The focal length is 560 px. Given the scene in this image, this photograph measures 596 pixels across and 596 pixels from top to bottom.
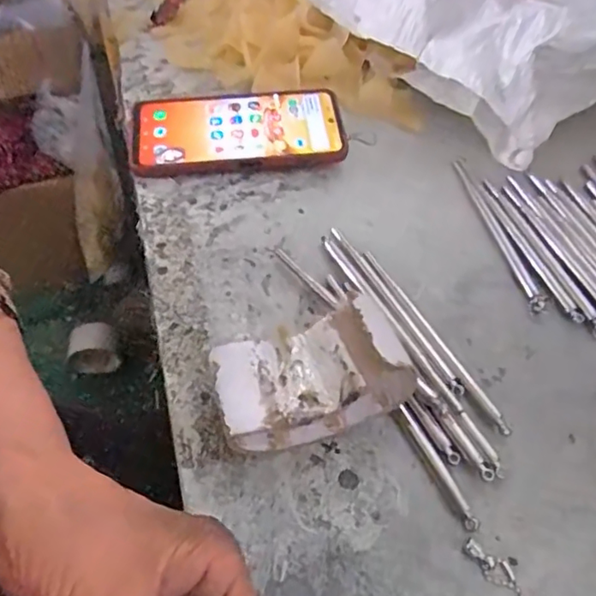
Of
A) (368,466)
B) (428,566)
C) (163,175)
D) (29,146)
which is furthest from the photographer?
(29,146)

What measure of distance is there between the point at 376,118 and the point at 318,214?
0.14 metres

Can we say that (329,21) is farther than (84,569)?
Yes

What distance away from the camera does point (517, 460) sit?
1.007 ft

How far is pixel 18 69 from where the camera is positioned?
0.85 metres

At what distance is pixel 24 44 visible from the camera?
0.86 meters

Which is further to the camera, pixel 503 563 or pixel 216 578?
pixel 503 563

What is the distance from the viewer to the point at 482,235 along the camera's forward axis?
16.13 inches

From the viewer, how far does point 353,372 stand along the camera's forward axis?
0.909 ft

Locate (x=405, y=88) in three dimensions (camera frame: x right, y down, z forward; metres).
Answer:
(0.094, -0.184, 0.490)

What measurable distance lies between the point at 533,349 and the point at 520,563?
0.13 metres

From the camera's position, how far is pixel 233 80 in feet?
1.66

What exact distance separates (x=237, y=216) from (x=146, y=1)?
32.6cm

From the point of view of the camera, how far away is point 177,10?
1.815 ft

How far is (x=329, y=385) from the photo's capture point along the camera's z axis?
0.929ft

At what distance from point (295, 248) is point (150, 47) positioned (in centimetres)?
28.5

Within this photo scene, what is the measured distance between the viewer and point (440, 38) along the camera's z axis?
1.497ft

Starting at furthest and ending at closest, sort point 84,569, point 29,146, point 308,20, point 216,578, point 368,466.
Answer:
point 29,146, point 308,20, point 368,466, point 216,578, point 84,569

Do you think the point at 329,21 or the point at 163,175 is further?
the point at 329,21

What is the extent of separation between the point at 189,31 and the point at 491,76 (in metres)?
0.29

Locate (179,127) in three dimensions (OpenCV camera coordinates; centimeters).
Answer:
(-9.3, -13.4, 43.7)

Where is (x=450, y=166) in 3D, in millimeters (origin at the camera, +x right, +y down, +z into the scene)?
(126, -108, 460)

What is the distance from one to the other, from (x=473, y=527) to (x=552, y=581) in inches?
1.72
